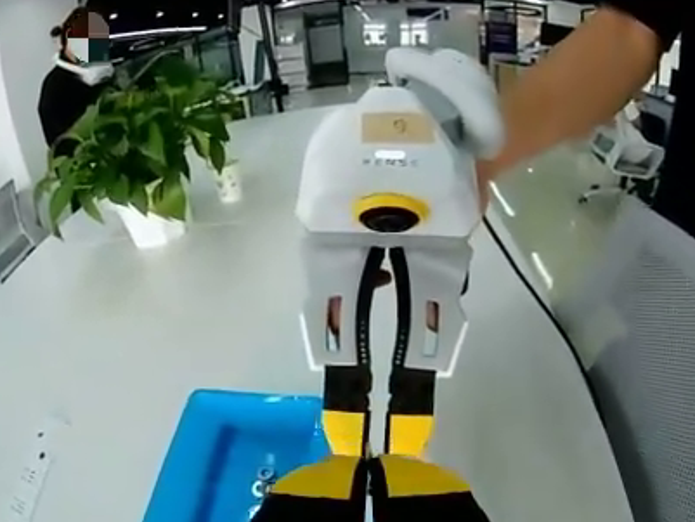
Estimate the camera's range to point x=203, y=35. In cm, please. No need to be exact. Answer in JSON.
Answer:
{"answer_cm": 446}
If I'm looking through this camera, how far away is point x=250, y=280? In cm, please. No need to be exact. Answer in JSON.
Answer:
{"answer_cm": 50}
Tell me how far into the scene point x=108, y=413 sits, measured from the camera. In cm, please. No need to be exact. Answer in JSON.
Answer:
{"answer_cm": 32}
Find the depth of point x=442, y=150. In cm, please. No need to be exact. Answer in JSON.
Answer:
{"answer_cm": 12}
Point x=545, y=39 and point x=500, y=18: which one is nearer to the camera? Answer in JSON.
Answer:
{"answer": "point x=545, y=39"}
What depth does the camera see point x=191, y=382 at? In cm, please. No need to be exact. Answer in JSON.
Answer:
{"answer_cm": 36}
